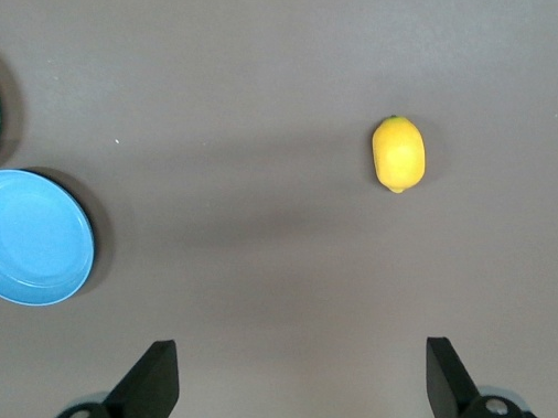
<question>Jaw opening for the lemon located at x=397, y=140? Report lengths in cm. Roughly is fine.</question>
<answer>about 6 centimeters</answer>
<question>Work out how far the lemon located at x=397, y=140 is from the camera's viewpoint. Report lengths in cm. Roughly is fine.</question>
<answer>about 49 centimeters</answer>
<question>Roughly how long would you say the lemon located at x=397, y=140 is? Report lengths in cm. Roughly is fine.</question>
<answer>about 9 centimeters</answer>
